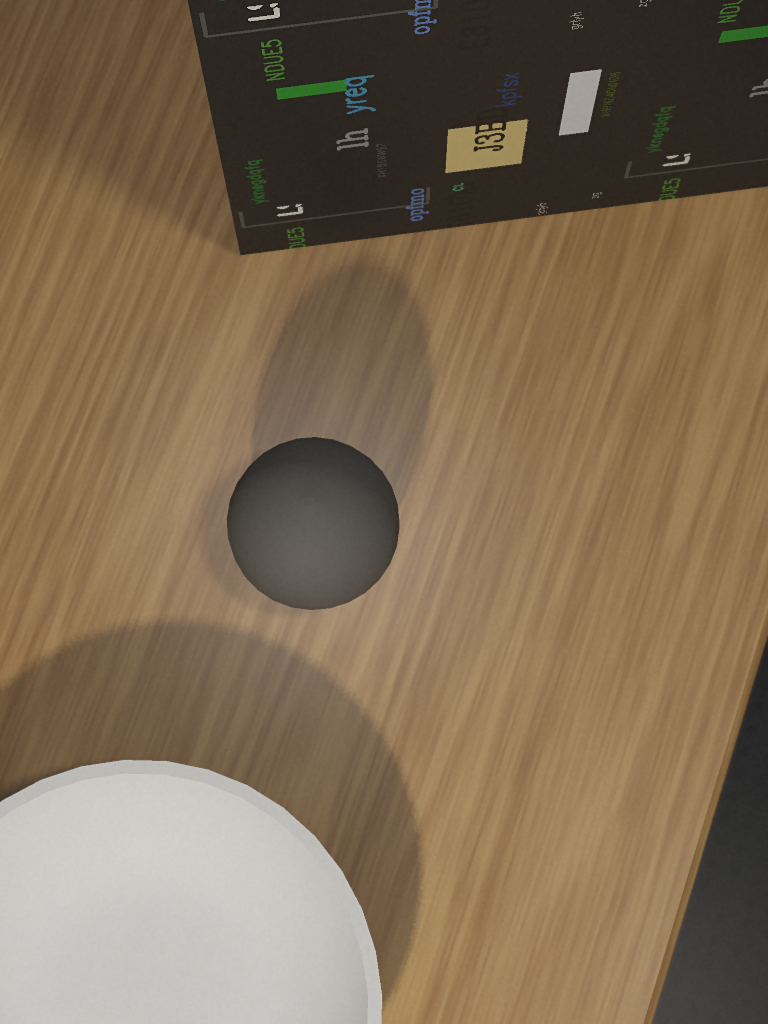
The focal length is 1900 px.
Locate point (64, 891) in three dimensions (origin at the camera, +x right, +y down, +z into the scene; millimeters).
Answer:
(-73, 86, 432)

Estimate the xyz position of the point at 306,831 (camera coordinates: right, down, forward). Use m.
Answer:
(-0.017, 0.070, 0.415)

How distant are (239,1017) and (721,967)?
897 mm

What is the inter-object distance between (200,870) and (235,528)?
7.8cm

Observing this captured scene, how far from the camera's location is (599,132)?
0.435m

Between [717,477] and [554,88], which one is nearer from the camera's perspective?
[554,88]

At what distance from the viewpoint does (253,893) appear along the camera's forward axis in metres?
0.430

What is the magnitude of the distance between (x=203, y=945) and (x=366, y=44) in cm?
20.2

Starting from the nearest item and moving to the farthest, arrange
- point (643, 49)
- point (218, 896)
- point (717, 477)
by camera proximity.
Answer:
point (643, 49) → point (218, 896) → point (717, 477)

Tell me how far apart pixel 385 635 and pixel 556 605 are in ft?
0.136

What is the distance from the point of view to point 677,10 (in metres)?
0.385

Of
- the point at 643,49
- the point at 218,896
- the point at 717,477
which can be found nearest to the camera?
the point at 643,49

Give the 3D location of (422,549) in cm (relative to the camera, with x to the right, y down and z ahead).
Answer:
(0.9, 0.9, 45.8)

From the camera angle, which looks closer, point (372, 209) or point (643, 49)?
point (643, 49)

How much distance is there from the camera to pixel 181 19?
1.618 ft

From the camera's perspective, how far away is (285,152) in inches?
16.65

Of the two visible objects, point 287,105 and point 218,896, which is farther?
point 218,896

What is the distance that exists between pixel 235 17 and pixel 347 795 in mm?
180

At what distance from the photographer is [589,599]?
454mm

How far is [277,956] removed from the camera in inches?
16.86

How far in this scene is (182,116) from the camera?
48.6 centimetres

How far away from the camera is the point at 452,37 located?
383 millimetres

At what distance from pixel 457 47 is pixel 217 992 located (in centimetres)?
21.3
